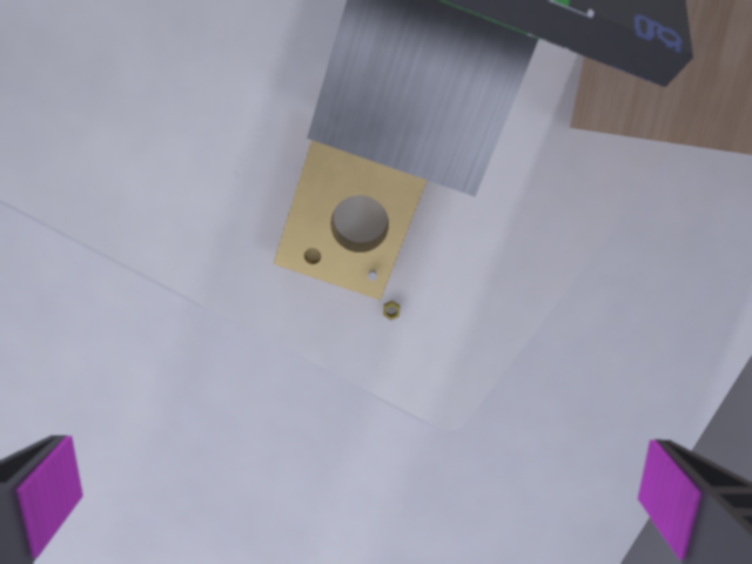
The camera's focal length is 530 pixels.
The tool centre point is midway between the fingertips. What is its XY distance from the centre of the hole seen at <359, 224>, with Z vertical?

8mm.

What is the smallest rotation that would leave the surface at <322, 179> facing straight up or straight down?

0 deg.

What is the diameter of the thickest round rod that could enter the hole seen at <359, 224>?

30mm.

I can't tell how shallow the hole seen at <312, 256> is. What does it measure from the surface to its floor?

8mm.

